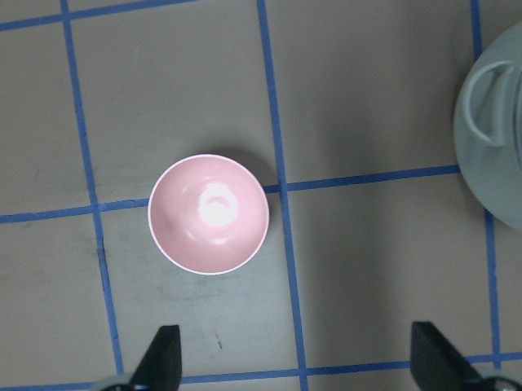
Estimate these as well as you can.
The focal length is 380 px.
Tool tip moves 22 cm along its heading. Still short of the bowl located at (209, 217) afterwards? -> Yes
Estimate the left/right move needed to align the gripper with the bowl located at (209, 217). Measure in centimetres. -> Left: 7.9 cm
